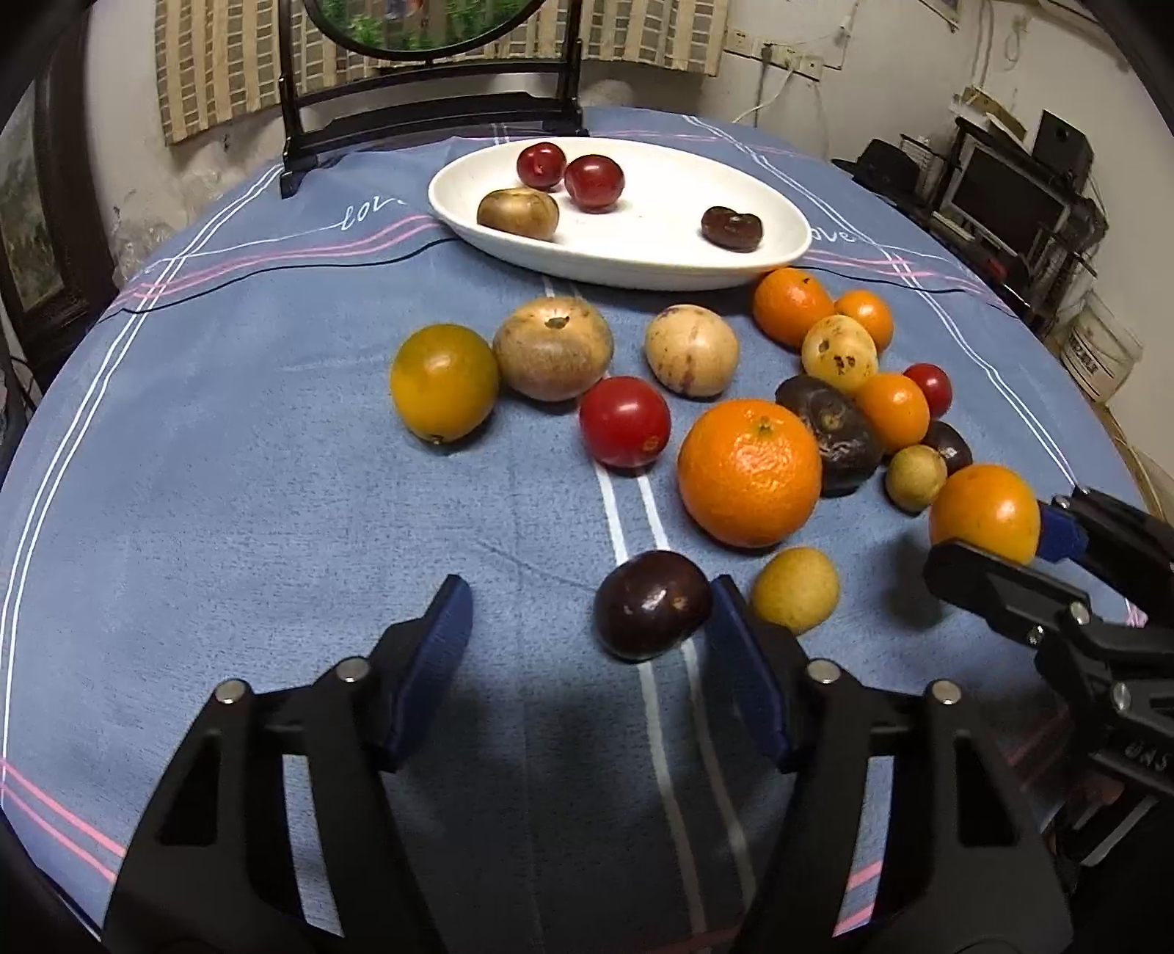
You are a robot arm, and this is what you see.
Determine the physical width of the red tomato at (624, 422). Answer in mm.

about 29mm

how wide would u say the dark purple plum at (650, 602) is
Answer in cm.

about 3.1cm

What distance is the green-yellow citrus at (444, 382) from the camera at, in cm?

about 13.4cm

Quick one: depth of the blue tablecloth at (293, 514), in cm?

about 12.9cm

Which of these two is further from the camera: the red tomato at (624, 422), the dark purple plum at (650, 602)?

the red tomato

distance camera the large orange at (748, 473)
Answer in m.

about 0.116m

